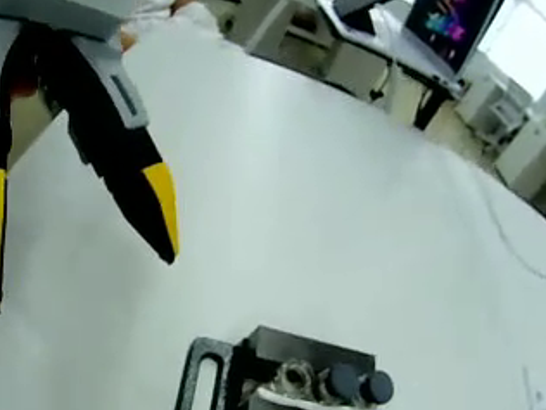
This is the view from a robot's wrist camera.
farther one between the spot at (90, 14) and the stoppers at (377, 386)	the stoppers at (377, 386)
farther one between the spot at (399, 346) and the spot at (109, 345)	the spot at (399, 346)
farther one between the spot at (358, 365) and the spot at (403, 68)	the spot at (403, 68)
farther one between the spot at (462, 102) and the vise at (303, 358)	the spot at (462, 102)
